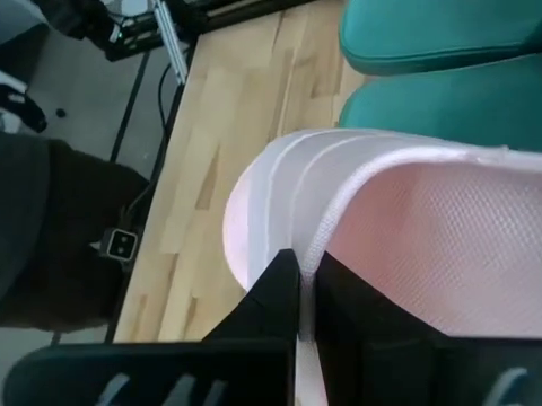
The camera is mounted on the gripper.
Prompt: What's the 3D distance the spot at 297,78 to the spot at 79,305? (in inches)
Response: 20.7 in.

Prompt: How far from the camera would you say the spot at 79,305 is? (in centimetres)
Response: 62.7 cm.

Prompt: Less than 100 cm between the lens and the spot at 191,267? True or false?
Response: True.

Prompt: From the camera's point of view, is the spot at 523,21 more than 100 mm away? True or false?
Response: True.

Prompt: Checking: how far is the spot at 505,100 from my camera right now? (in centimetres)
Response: 23.0 cm.

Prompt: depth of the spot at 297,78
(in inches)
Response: 22.1 in.

